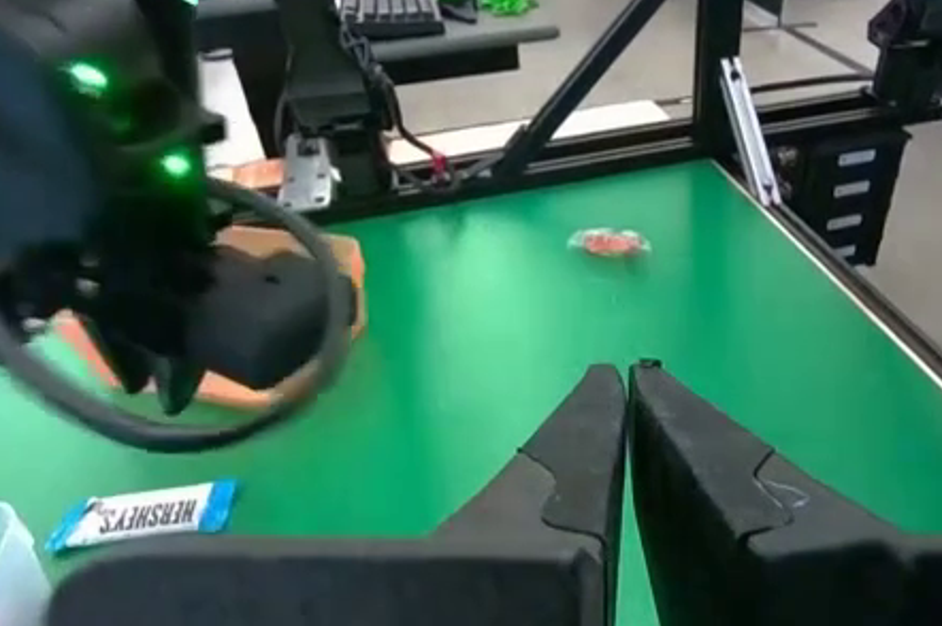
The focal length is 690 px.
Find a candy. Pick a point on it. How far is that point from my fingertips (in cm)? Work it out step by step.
Where the fingertips would meet: pixel (626, 393), depth ≈ 11.0 cm
Candy: pixel (184, 509), depth ≈ 38.4 cm
Ahead = object depth - fingertip depth = 38.4 - 11.0 = 27.4 cm
Right of the fingertips ≈ -22.2 cm
Down from the fingertips ≈ 11.4 cm
Total distance = √(ahead² + right² + down²) = √(27.4² + (-22.2)² + 11.4²) = 37.1 cm
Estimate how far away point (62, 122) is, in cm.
17.2
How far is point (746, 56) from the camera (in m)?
3.306
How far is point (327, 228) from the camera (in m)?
0.649
